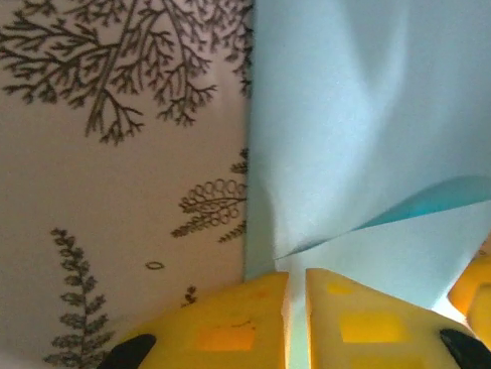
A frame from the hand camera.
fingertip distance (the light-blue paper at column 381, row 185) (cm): 4
